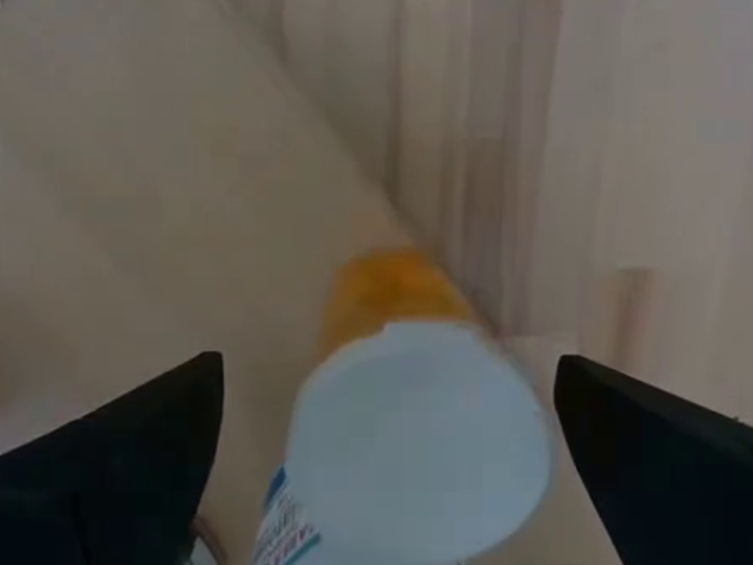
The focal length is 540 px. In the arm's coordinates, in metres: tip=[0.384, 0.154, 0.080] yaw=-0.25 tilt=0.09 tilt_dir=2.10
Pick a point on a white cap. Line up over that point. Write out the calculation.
White cap: pixel (419, 443)
Spot straight below the gripper: (402, 382)
Error right in the image ≈ 0.002 m
Error up in the image ≈ 0.000 m
Image right, in the arm's axes = (cos(yaw), sin(yaw)) = (cos(-0.25), sin(-0.25)) = (0.969, -0.247)
Image up, in the arm's axes = (-sin(yaw), cos(yaw)) = (0.247, 0.969)
Move = error right × image right + error up × image up = 0.002 × (0.969, -0.247) + 0.000 × (0.247, 0.969) = (0.002, 0.000) m
Goal = tip + move = (0.384, 0.154) + (0.002, 0.000) = (0.386, 0.154) m
Length of the move = √(0.002² + 0.000²) = 0.002 m
Lined up before moving (within 0.02 m)? 0.002 < 0.02, so yes
